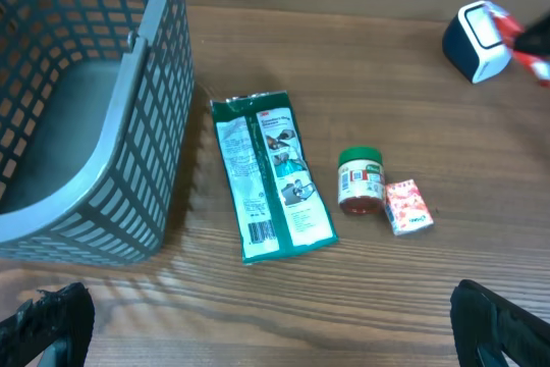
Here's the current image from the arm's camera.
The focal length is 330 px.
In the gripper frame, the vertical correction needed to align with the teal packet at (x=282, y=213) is 181 millimetres down.
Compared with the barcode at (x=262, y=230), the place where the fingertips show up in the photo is lower.
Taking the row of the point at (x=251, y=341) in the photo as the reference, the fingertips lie above it.
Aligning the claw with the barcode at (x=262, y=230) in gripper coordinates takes 25 millimetres left and 196 millimetres down.
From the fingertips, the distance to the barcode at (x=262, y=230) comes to 380 millimetres.
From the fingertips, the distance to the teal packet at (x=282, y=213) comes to 391 millimetres.
